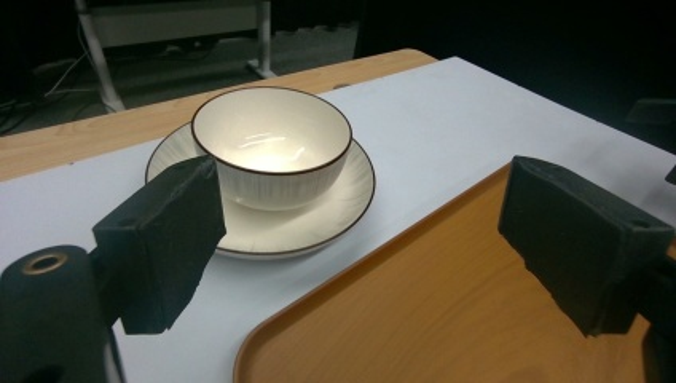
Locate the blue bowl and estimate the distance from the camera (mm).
No blue bowl in view, so I can't say.
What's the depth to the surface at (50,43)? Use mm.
about 1571 mm
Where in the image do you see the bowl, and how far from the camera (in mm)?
(271,144), 314 mm
